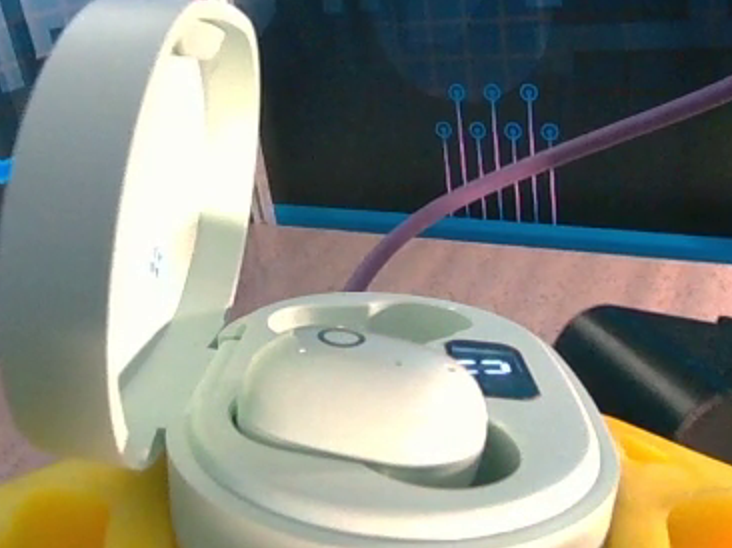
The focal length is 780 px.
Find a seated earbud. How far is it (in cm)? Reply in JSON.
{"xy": [377, 401], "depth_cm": 6.2}
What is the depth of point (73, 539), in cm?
6.7
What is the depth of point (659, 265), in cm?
65.5
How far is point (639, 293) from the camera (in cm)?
61.9
